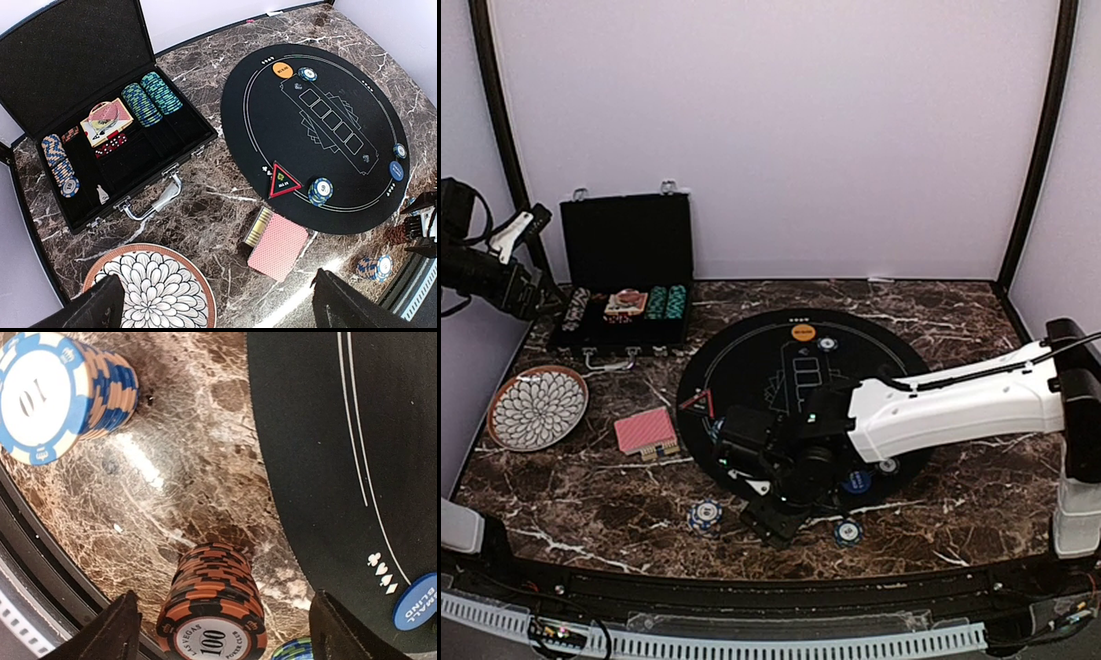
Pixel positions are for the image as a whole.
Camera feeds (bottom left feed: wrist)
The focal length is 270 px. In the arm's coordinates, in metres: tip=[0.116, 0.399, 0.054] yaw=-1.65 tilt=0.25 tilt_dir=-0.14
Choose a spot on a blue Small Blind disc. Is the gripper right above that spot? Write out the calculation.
Blue Small Blind disc: at (419, 600)
Where the gripper would land: (225, 609)
Error right in the image ≈ 0.134 m
Error up in the image ≈ -0.044 m (measured parallel to the ground, though from here the point appears above the landing spot)
Image right, in the arm's axes = (cos(yaw), sin(yaw)) = (cos(-1.65), sin(-1.65)) = (-0.079, -0.997)
Image up, in the arm's axes = (-sin(yaw), cos(yaw)) = (0.997, -0.079)
Move = error right × image right + error up × image up = 0.134 × (-0.079, -0.997) + (-0.044) × (0.997, -0.079) = (-0.054, -0.130) m
New position = tip + move = (0.116, 0.399) + (-0.054, -0.130) = (0.062, 0.269) m
Length of the move = √((-0.054)² + (-0.130)²) = 0.141 m
Lined up (within 0.02 m)? 0.141 ≥ 0.02, so no
